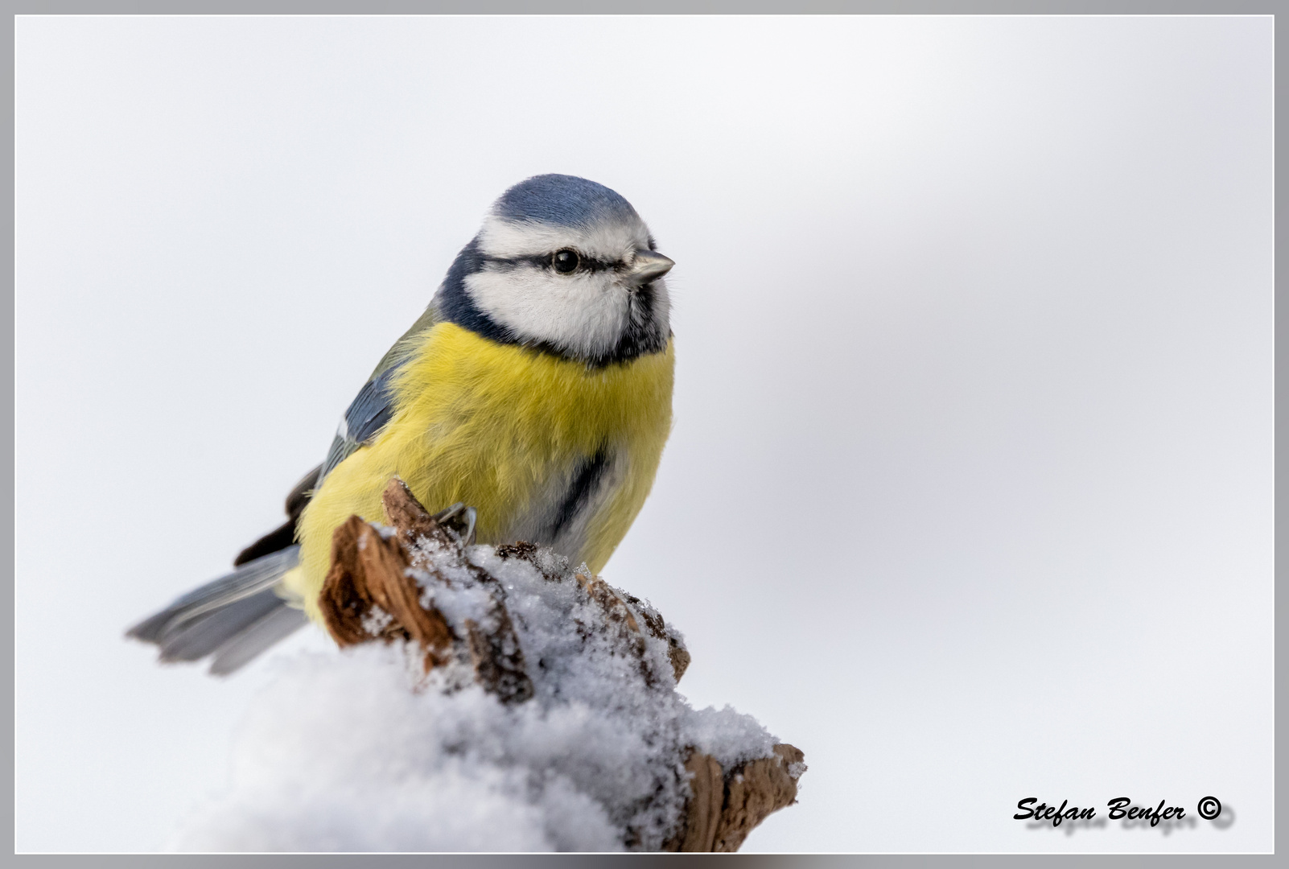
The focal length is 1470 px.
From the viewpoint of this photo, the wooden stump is 7.3 in away.
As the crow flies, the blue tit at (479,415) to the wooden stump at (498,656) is 2.5 in.
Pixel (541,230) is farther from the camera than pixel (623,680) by 2.1 in.
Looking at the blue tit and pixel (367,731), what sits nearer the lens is pixel (367,731).
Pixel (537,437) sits 9.4 in from the camera.
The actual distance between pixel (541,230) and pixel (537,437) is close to 1.5 in.
